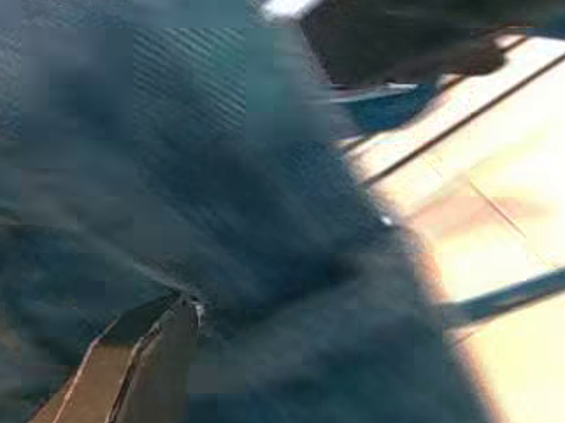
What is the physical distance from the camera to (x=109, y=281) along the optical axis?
0.367 feet

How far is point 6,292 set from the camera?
4.44 inches

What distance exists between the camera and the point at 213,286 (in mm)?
112

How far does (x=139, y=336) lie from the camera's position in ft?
0.297

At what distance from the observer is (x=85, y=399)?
0.081 metres
